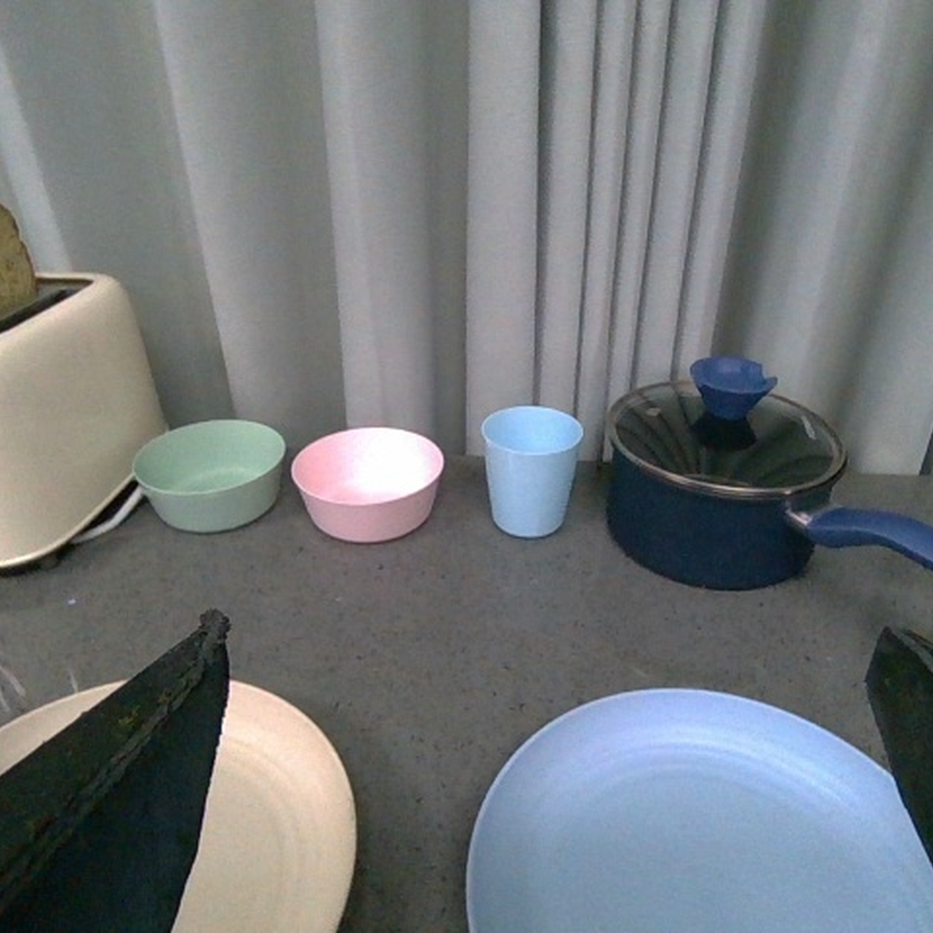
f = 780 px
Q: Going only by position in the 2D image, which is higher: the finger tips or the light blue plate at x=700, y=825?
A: The finger tips
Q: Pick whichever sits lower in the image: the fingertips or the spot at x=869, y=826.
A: The spot at x=869, y=826
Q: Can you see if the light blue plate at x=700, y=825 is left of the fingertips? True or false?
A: False
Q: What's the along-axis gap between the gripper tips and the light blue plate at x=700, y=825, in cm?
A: 16.7
